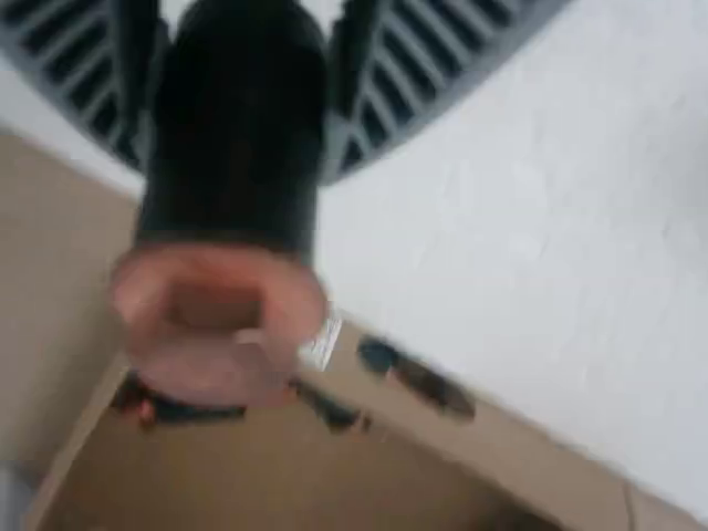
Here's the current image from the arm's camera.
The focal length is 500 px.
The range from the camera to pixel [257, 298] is 95 mm.
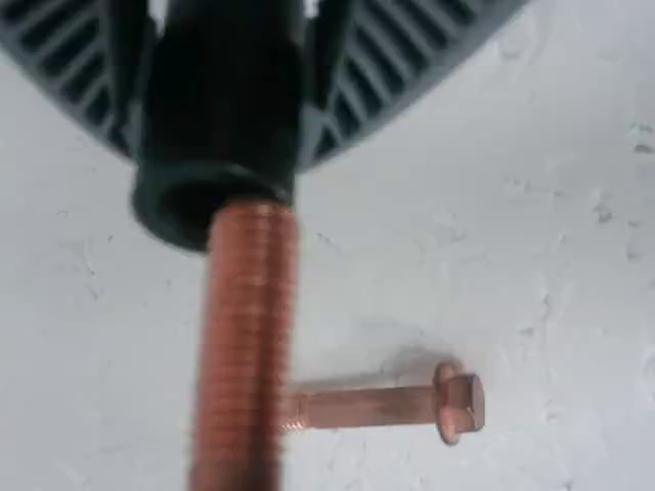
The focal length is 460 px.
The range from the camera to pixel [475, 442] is 207 mm.
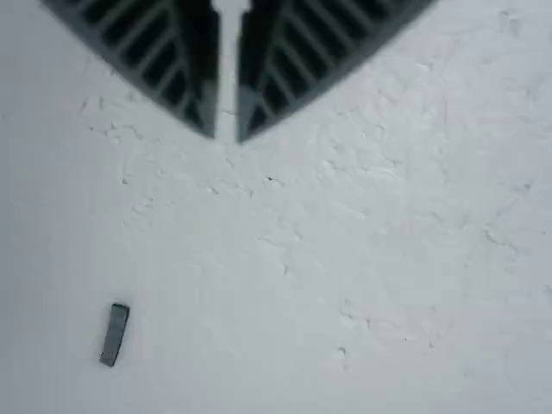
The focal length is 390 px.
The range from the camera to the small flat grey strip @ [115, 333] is 302 mm.
